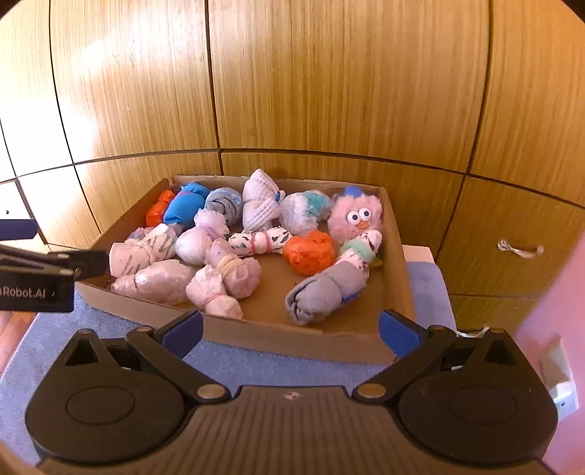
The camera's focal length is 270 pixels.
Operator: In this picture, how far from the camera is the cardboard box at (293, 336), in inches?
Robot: 7.4
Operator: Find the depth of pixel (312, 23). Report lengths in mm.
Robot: 223
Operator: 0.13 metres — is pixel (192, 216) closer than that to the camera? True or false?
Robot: false
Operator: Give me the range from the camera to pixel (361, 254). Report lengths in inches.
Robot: 10.3
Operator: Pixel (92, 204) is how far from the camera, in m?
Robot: 0.476
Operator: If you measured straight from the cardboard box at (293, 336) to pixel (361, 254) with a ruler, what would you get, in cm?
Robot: 11.4
